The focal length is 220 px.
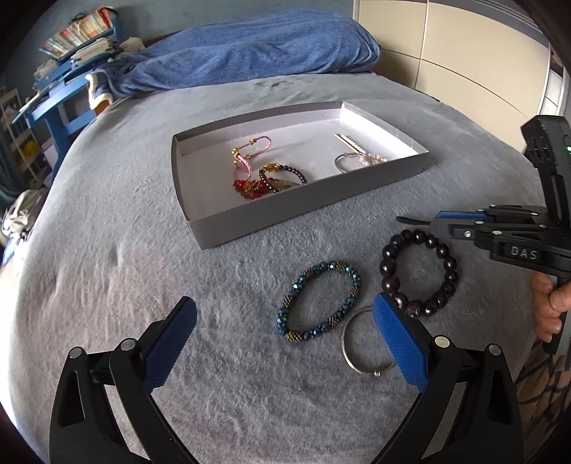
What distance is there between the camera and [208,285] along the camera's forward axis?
0.155m

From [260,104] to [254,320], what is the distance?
45.3 centimetres

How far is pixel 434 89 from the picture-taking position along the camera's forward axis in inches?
37.47

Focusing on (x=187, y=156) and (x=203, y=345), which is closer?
(x=203, y=345)

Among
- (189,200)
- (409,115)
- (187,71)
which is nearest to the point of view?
(189,200)

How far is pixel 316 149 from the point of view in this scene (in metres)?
0.275

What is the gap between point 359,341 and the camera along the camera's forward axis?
126mm

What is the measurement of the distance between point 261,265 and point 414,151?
251 millimetres

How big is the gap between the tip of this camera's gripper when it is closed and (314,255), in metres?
0.050

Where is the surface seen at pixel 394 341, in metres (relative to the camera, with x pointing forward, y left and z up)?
(0.080, -0.047, -0.046)

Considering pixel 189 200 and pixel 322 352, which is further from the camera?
pixel 189 200

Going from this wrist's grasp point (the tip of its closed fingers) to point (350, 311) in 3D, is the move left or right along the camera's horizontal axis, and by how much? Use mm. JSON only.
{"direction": "right", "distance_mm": 45}

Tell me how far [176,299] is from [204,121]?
36.7 centimetres

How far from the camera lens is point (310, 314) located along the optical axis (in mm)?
141

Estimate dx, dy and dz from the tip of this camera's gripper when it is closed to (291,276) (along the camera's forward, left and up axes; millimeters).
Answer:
(30, -4, 5)

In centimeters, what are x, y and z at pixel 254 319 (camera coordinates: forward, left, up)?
(13.8, 2.0, -5.5)

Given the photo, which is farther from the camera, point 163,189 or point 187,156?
point 187,156

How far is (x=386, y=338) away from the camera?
3.45 inches

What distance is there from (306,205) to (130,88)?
957mm

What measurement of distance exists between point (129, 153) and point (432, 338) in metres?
0.462

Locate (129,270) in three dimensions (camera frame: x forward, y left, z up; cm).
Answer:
(16.0, 14.1, -3.1)

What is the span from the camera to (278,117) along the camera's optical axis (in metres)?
0.304

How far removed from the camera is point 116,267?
6.36 inches

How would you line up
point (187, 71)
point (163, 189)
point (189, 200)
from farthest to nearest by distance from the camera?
point (187, 71) → point (163, 189) → point (189, 200)

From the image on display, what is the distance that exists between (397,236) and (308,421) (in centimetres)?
15.6

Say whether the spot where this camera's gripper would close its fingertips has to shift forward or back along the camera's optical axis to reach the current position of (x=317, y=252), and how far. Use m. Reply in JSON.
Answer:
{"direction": "forward", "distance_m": 0.042}

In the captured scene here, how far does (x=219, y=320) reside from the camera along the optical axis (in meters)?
0.137
